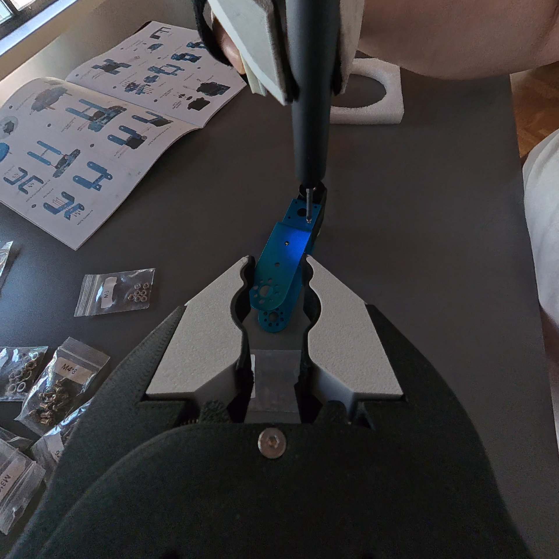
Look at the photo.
depth separation the spot at [324, 60] to the blue metal bracket located at [284, 257] (centimeters): 7.1
the white foam block located at [369, 93] depth (centimeters): 29.9
estimated depth of the dark table located at [423, 242] (centimeters): 20.9
the spot at [540, 366] z-depth (centimeters): 16.2
true distance the blue metal bracket located at [284, 257] to the dark table located at [423, 242] (centimeters): 13.9
the spot at [147, 65] z distance from camera (centimeters): 37.5
the open instruction booklet located at [90, 121] distance from lens (centimeters): 30.0
